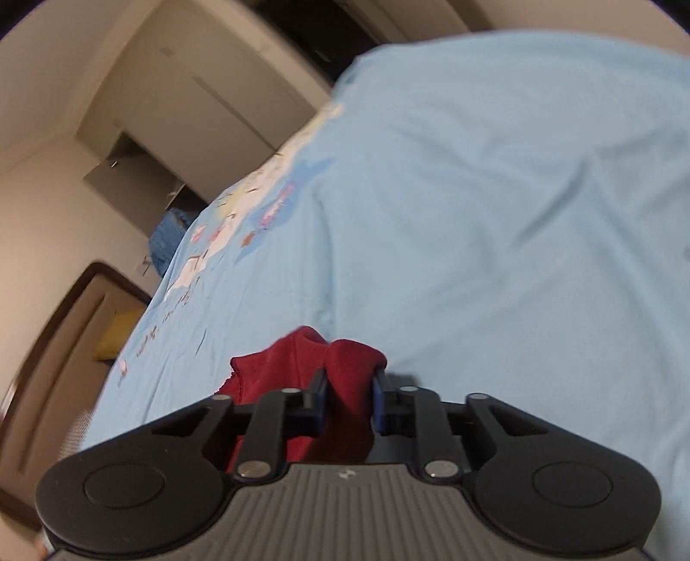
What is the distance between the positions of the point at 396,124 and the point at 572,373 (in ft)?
1.260

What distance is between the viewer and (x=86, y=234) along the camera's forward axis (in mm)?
1944

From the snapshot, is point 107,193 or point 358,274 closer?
point 358,274

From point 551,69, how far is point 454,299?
0.263m

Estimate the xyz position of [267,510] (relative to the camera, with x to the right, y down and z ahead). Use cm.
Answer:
(-1.4, 3.6, 4.4)

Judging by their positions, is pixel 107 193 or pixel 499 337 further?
pixel 107 193

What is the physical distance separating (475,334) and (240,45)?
9.136 ft

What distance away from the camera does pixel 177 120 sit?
2.165m

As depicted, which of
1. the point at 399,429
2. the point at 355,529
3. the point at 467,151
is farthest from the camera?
the point at 467,151

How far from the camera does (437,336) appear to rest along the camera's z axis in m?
0.168

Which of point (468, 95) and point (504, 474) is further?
point (468, 95)

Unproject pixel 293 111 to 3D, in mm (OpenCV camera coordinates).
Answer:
(-451, -1529, 2264)

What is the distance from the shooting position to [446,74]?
35.6cm

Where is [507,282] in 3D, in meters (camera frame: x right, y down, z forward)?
(0.083, -0.008, 0.153)

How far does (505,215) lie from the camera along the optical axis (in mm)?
176

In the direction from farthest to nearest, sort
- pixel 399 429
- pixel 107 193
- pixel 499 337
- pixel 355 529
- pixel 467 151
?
pixel 107 193
pixel 467 151
pixel 499 337
pixel 399 429
pixel 355 529

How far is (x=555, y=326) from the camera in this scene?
0.121 meters

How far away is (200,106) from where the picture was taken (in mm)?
2120

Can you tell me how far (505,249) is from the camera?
6.51 inches

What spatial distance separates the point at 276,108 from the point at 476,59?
2401 millimetres

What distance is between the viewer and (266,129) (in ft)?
7.662

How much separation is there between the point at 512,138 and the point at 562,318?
16.0cm

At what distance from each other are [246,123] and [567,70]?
104.55 inches
